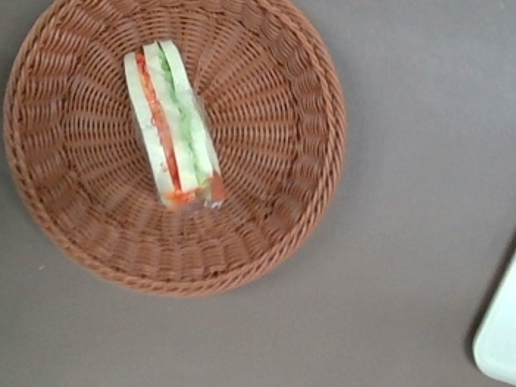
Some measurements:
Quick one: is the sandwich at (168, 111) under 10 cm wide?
yep
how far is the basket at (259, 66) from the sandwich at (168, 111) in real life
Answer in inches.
4.2 in
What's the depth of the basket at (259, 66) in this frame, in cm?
51.5 cm
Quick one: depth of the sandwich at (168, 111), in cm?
45.4 cm
